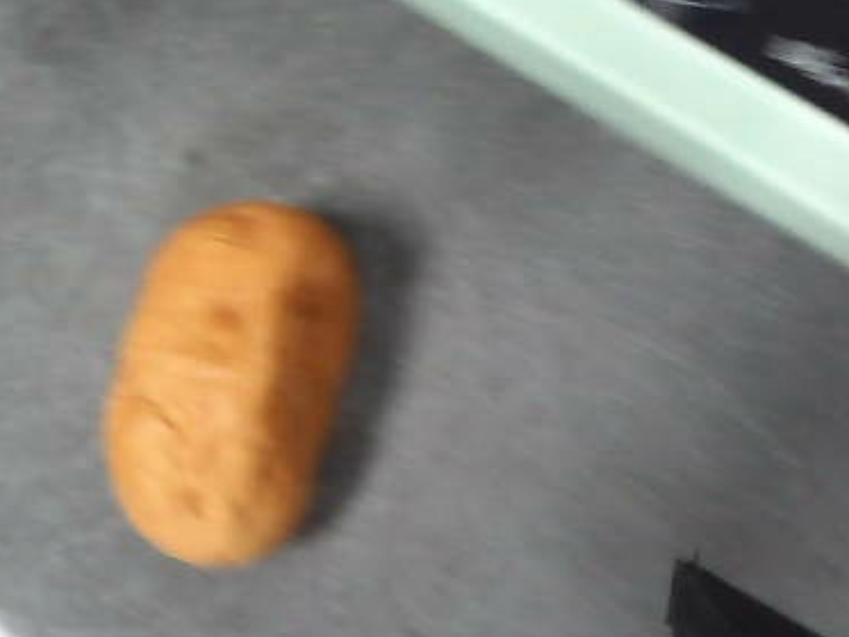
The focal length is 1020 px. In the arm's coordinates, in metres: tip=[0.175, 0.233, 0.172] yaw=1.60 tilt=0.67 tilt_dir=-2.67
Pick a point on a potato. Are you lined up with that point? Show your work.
Potato: at (237, 349)
Spot straight below the gripper: (510, 598)
Gap right in the picture ≈ -0.053 m
Gap up in the picture ≈ 0.056 m
Picture right, in the arm's axes = (cos(yaw), sin(yaw)) = (cos(1.60), sin(1.60)) = (-0.029, 1.000)
Picture up, in the arm's axes = (-sin(yaw), cos(yaw)) = (-1.000, -0.029)
Move = gap right × picture right + gap up × picture up = -0.053 × (-0.029, 1.000) + 0.056 × (-1.000, -0.029) = (-0.054, -0.055) m
Goal = tip + move = (0.175, 0.233) + (-0.054, -0.055) = (0.121, 0.178) m
Distance to move = √((-0.054)² + (-0.055)²) = 0.077 m
Lined up (within 0.02 m)? 0.077 ≥ 0.02, so no
